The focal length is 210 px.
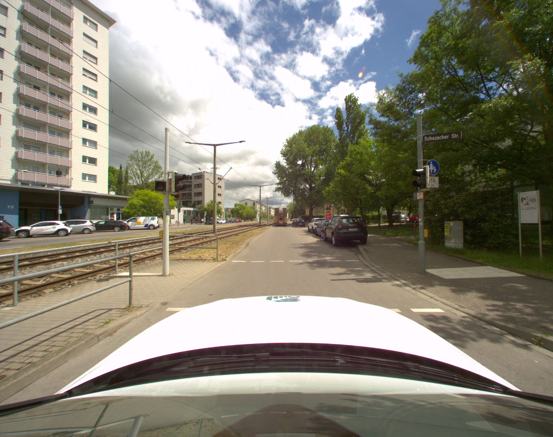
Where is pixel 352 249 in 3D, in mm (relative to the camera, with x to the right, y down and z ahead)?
(3554, 1559, 10119)

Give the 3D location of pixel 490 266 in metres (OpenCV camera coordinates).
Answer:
(5.70, 1.33, 5.62)

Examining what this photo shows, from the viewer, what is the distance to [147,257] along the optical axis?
857 centimetres

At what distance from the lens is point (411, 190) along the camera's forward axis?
19774 mm

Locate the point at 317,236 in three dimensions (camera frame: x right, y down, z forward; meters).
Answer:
(3.09, 1.59, 17.15)

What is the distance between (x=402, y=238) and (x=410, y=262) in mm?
7340

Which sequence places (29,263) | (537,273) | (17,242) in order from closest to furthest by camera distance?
(537,273), (29,263), (17,242)

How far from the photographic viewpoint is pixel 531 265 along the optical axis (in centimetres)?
524

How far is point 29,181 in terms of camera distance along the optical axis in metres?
27.1

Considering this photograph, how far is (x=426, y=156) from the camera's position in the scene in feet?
28.9

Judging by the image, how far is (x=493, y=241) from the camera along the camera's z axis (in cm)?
754

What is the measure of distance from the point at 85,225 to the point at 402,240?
30939 mm

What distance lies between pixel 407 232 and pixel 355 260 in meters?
11.9

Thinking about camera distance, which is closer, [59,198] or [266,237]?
[266,237]

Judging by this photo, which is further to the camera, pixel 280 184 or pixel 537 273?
pixel 280 184

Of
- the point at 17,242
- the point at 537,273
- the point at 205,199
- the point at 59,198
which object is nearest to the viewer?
the point at 537,273

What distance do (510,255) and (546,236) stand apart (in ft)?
21.8

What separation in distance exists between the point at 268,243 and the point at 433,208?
8473 mm

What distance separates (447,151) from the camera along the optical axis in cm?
678

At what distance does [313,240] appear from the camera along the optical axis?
47.7 feet

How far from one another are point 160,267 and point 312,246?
732 centimetres

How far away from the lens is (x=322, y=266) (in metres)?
6.63

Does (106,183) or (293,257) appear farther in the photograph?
(106,183)
